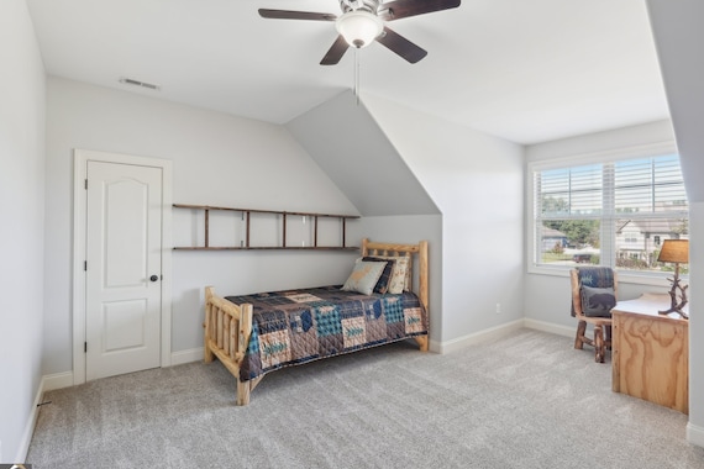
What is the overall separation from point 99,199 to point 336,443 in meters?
2.81

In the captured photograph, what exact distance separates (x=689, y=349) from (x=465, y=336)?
2.07 meters

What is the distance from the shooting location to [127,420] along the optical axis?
8.24 ft

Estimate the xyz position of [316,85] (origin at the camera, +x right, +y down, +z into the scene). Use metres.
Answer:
(-0.31, -1.31, 3.13)

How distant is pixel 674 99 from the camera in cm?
182

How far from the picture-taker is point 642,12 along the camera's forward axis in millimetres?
2001

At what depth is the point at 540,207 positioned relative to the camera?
16.2ft

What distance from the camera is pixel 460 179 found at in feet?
13.6

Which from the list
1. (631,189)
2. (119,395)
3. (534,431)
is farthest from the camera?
(631,189)

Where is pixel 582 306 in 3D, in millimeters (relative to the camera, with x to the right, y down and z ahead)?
(2500, 781, 3951)

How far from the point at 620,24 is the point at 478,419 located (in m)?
2.69

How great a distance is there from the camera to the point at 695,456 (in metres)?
2.20

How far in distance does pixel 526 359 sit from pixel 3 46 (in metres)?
4.54

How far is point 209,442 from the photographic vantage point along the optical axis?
228 centimetres

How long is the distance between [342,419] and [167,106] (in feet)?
10.6

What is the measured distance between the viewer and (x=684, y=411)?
8.81ft

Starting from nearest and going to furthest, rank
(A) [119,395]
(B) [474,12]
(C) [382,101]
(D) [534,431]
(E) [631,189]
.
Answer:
(B) [474,12] < (D) [534,431] < (A) [119,395] < (C) [382,101] < (E) [631,189]

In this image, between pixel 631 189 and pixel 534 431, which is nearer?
pixel 534 431

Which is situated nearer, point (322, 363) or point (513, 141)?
point (322, 363)

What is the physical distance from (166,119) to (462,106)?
2.92 metres

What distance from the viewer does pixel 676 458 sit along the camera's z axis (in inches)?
85.3

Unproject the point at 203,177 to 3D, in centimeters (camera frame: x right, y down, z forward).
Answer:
(-153, -59, 367)
